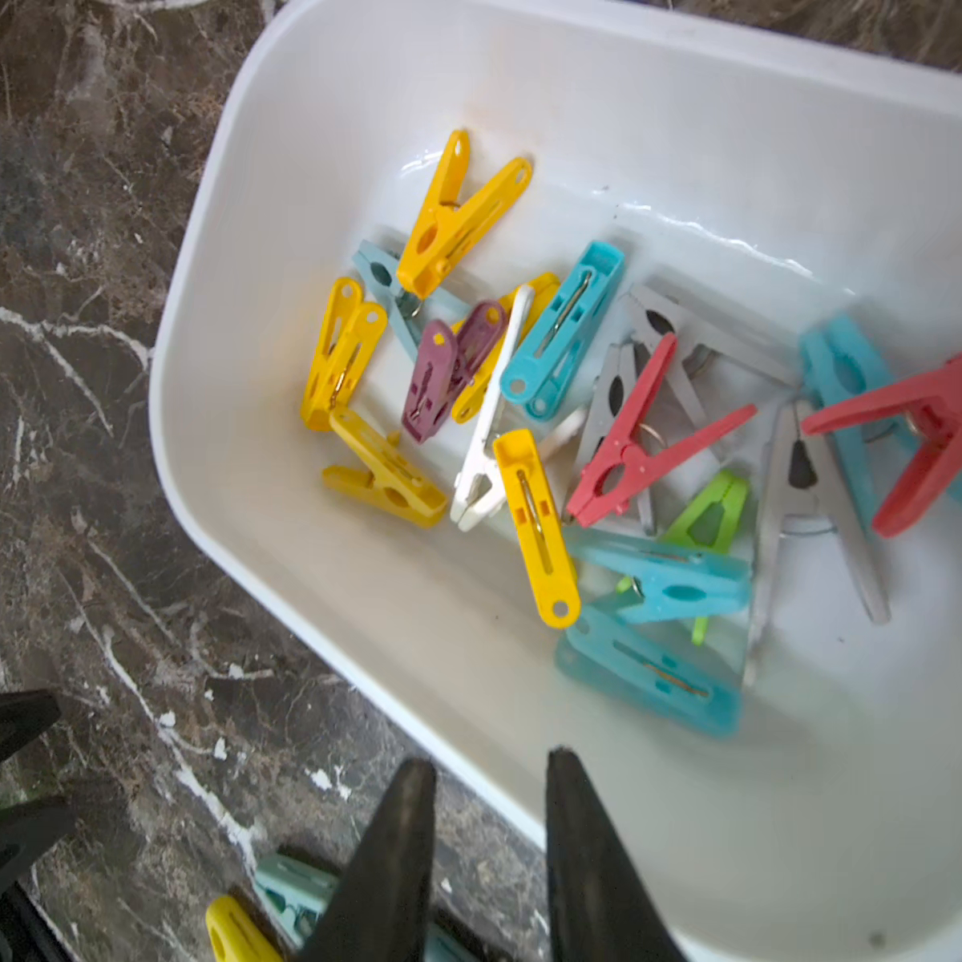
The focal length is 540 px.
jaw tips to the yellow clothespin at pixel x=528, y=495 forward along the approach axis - 8.1 centimeters
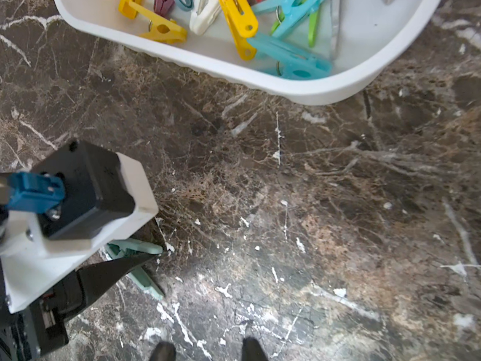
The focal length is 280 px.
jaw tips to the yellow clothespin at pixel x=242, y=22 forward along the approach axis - 14.3 centimeters
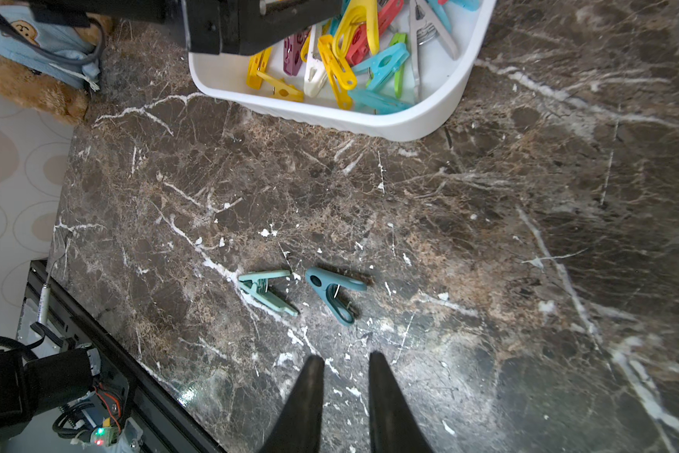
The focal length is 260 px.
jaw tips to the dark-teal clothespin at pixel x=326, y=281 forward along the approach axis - 10.9 centimeters
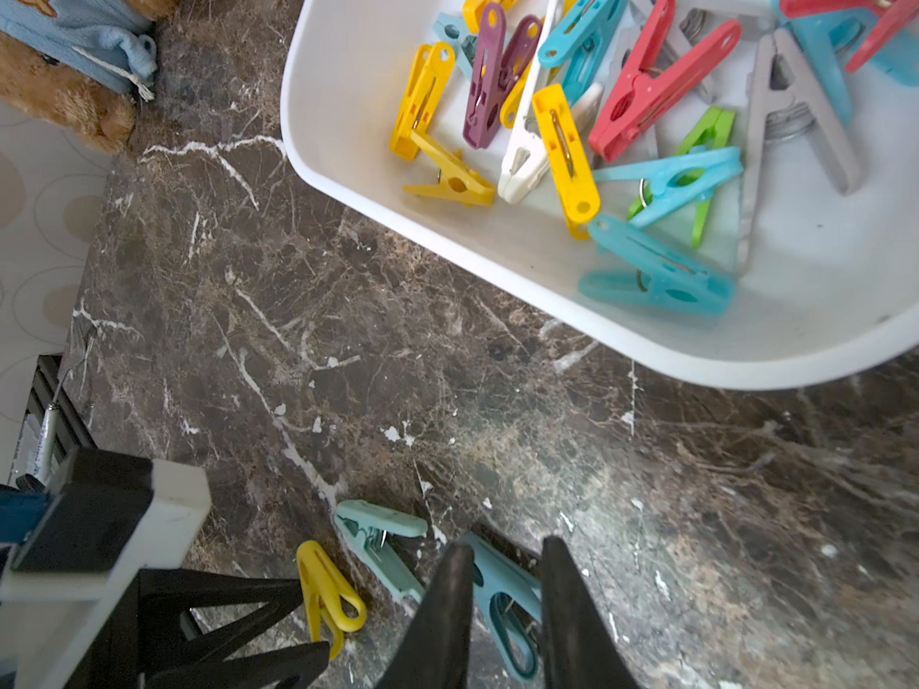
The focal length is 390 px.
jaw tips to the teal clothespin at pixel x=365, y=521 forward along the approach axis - 7.9 centimeters
